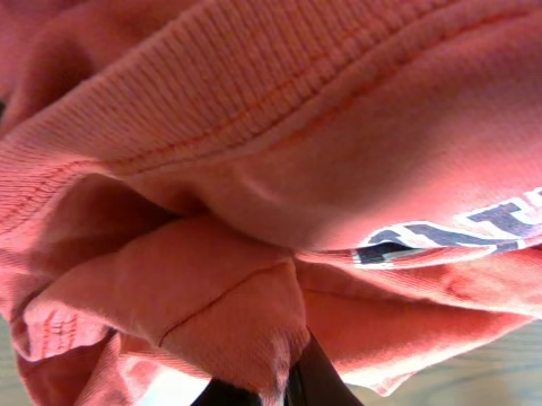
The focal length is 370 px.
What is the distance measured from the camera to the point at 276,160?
0.063 metres

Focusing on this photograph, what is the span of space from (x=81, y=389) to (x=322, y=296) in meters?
0.091

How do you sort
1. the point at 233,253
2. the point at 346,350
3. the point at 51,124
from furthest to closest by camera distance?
1. the point at 346,350
2. the point at 233,253
3. the point at 51,124

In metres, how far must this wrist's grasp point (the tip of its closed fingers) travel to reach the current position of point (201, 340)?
0.027

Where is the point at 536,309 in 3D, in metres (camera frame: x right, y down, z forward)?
(0.109, 0.044, 0.148)

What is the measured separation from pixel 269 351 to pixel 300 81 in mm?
51

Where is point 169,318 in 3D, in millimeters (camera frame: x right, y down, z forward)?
(-21, 24, 75)

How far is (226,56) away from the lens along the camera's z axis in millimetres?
51

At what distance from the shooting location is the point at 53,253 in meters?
0.100

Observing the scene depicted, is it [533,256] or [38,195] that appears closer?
[38,195]

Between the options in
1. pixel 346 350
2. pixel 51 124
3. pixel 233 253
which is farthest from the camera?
pixel 346 350

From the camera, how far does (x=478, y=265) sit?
0.130m

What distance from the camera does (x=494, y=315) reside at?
0.151 metres

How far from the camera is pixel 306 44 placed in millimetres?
50

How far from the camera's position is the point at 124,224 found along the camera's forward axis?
97 mm

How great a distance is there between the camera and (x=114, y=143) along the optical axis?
0.064 metres

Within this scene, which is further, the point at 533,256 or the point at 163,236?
the point at 533,256

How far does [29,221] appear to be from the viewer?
3.39 inches

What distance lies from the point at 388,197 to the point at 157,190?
4.6 centimetres

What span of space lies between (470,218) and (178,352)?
0.212 ft

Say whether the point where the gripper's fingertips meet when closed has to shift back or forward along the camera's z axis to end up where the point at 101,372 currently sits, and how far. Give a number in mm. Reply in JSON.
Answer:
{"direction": "forward", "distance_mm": 24}

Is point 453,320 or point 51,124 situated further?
point 453,320

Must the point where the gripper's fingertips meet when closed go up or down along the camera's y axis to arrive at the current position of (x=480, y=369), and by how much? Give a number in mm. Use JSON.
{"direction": "down", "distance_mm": 75}

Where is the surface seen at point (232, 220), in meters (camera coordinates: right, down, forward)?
(-0.008, 0.004, 0.080)

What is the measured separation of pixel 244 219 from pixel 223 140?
2.3cm

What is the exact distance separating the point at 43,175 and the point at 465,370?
261 mm

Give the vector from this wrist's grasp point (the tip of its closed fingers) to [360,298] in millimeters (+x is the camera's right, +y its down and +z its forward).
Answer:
(31, -1, 33)
